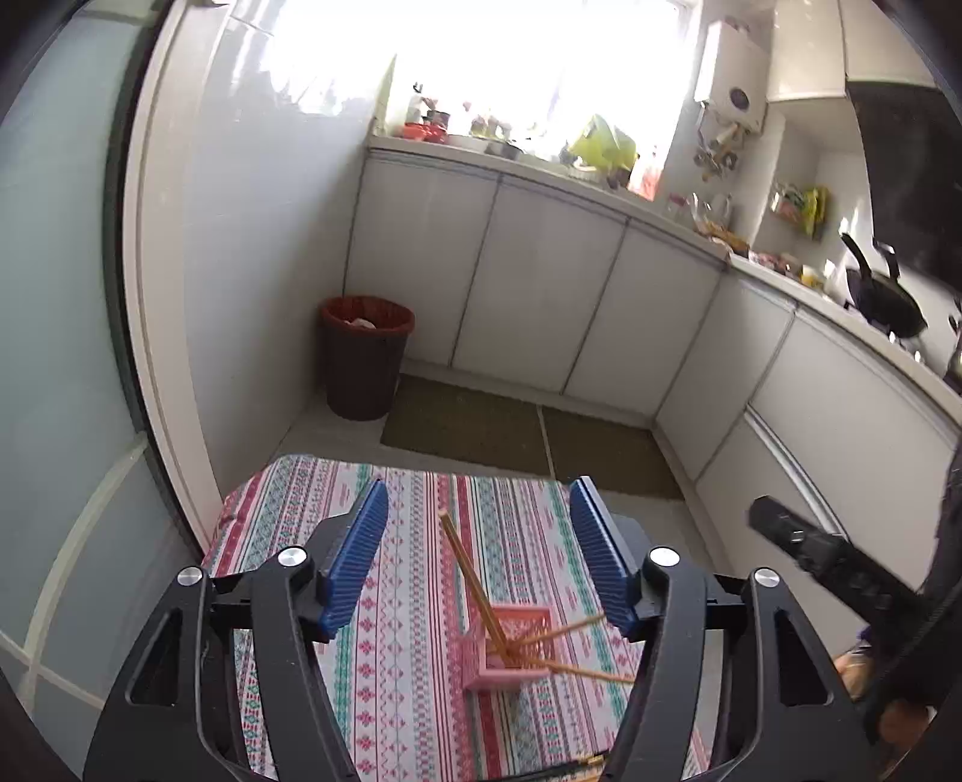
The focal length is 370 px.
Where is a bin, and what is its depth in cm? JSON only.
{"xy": [362, 360], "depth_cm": 91.2}
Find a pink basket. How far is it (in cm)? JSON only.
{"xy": [482, 666], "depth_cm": 25.3}
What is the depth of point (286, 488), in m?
0.462
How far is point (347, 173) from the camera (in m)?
0.796
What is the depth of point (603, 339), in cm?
116.7
